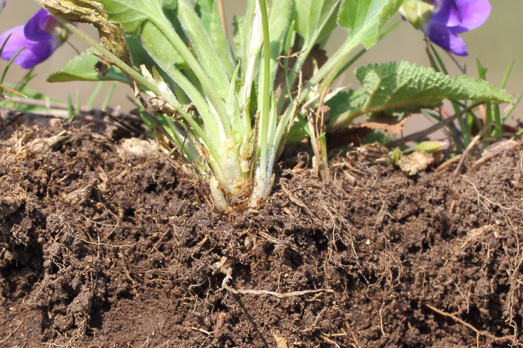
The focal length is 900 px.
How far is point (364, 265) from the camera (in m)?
0.156
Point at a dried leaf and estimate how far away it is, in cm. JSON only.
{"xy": [85, 14], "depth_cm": 16.0}
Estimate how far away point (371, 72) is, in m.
0.171
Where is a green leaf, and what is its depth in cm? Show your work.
Position in the image: (407, 91)
Opposite edges: (327, 101), (507, 92)
Span in pixels = √((507 − 327)² + (101 − 92)²) = 180 px
Actual span ≈ 3.4 cm
Depth = focal length × actual span / span in pixels = 900 × 3.4 / 180 = 17.0 cm
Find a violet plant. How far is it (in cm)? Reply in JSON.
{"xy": [250, 63], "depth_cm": 16.5}
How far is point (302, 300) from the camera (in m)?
0.151
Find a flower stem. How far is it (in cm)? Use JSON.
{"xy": [61, 20], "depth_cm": 15.9}
